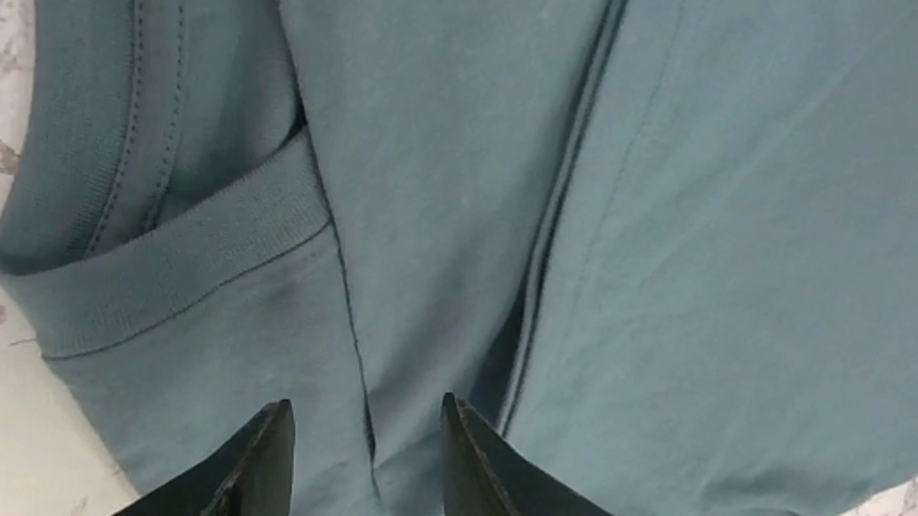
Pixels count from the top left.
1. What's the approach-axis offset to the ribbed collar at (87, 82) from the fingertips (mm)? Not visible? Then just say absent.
about 45 mm
